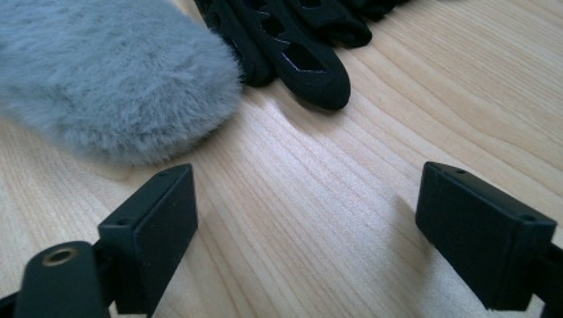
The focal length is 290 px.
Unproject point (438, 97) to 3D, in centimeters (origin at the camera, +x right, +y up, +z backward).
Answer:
(7.3, 2.9, -13.2)

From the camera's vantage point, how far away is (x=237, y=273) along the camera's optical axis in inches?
3.77

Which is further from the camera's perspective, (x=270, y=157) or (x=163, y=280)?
(x=270, y=157)

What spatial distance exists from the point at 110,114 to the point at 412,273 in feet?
0.376

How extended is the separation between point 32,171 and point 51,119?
0.093 ft

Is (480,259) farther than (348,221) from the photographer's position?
No

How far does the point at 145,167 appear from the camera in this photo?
0.372 ft

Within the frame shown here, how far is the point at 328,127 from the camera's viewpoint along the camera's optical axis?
0.124 m

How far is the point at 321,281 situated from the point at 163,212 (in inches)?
2.22

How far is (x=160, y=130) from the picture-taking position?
10.1 centimetres

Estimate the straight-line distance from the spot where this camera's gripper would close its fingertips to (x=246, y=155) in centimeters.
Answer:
2.5

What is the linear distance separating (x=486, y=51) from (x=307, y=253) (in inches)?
5.47

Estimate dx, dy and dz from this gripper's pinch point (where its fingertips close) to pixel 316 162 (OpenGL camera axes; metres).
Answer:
(0.006, 0.007, -0.003)

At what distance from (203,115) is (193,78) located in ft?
0.045

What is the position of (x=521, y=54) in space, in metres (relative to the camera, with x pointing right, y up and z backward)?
(0.122, 0.053, -0.145)

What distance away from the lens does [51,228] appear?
0.101 meters

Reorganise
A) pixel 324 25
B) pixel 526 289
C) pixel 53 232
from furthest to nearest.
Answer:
pixel 324 25 > pixel 53 232 > pixel 526 289

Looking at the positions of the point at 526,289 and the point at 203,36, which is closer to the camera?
the point at 526,289

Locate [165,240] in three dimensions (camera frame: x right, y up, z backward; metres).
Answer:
(-0.028, -0.020, -0.070)

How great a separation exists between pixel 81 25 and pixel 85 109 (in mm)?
34

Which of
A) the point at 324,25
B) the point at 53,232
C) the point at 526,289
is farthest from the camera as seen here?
the point at 324,25

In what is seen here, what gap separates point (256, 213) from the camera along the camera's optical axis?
0.346 ft

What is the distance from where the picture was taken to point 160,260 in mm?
67

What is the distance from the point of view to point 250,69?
125 millimetres

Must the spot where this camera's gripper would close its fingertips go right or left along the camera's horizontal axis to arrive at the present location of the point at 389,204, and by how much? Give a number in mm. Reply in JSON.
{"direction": "right", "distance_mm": 32}

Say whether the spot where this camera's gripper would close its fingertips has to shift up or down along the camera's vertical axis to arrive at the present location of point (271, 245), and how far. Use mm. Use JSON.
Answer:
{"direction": "down", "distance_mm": 22}

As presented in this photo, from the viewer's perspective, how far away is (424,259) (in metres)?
0.099
